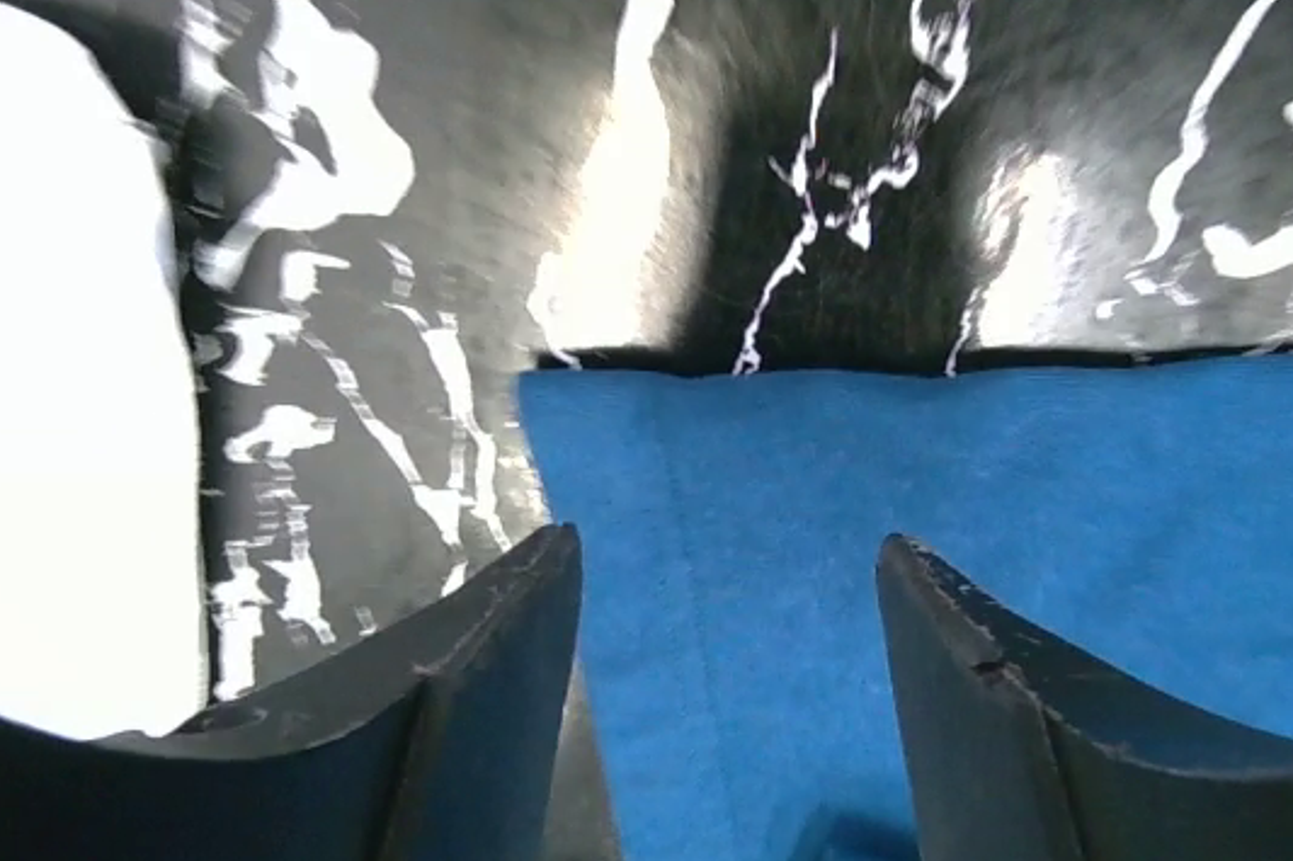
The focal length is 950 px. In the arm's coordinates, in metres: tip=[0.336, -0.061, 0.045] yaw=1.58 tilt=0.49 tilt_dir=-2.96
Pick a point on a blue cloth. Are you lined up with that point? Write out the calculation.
Blue cloth: pixel (1274, 537)
Going straight down, the gripper lands at: (748, 468)
Error right in the image ≈ 0.100 m
Error up in the image ≈ -0.009 m
Image right, in the arm's axes = (cos(yaw), sin(yaw)) = (cos(1.58), sin(1.58)) = (-0.009, 1.000)
Image up, in the arm's axes = (-sin(yaw), cos(yaw)) = (-1.000, -0.009)
Move = error right × image right + error up × image up = 0.100 × (-0.009, 1.000) + (-0.009) × (-1.000, -0.009) = (0.008, 0.100) m
Target = tip + move = (0.336, -0.061) + (0.008, 0.100) = (0.344, 0.039) m
Length of the move = √(0.008² + 0.100²) = 0.100 m
Lined up (within 0.02 m)? 0.100 ≥ 0.02, so no
